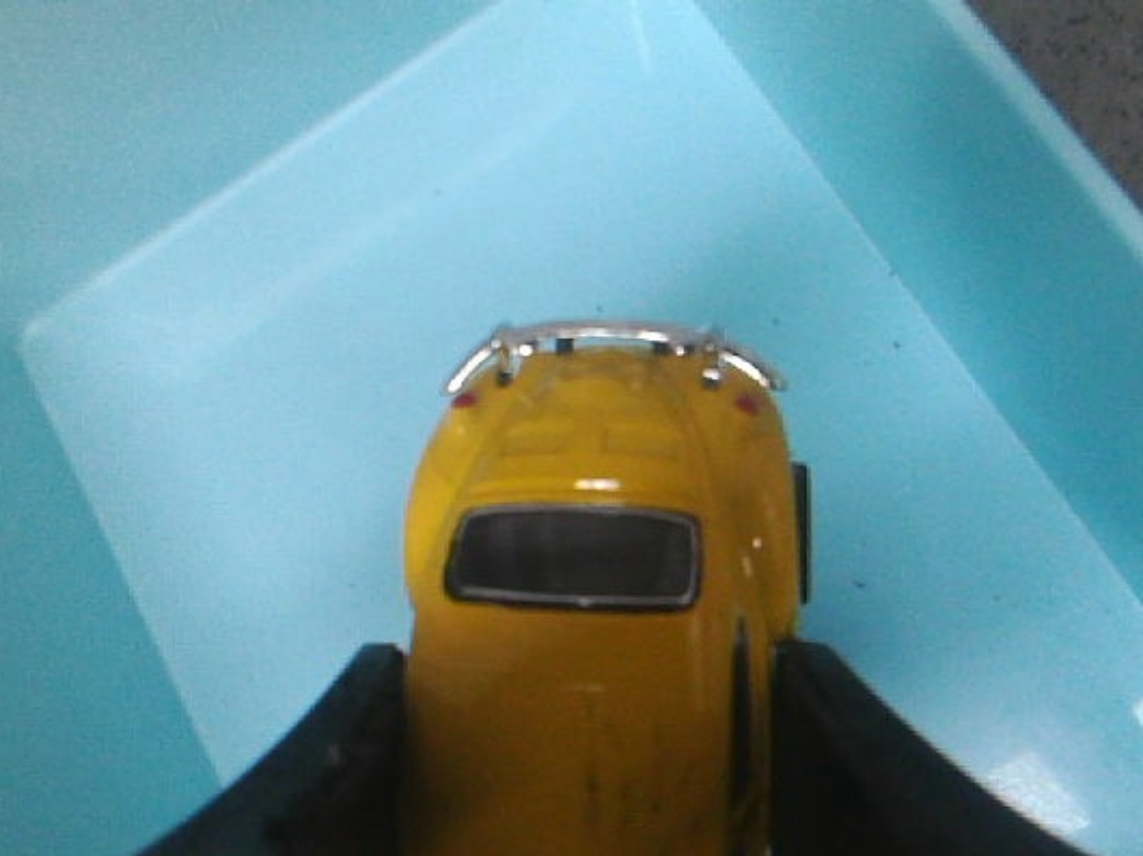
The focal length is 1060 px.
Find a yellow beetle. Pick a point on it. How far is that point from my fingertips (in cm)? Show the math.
Where the fingertips would meet: pixel (588, 776), depth ≈ 11.6 cm
Yellow beetle: pixel (602, 550), depth ≈ 10.5 cm
Forward = object depth - fingertip depth = 10.5 - 11.6 = -1.1 cm
Right of the fingertips ≈ 0.1 cm
Down from the fingertips ≈ -2.5 cm
Straight-line distance = sqrt(forward^2 + right^2 + down^2) = sqrt((-1.1)^2 + 0.1^2 + (-2.5)^2) = 2.7 cm
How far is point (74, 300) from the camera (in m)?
0.312
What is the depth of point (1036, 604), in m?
0.252
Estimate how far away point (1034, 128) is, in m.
0.175
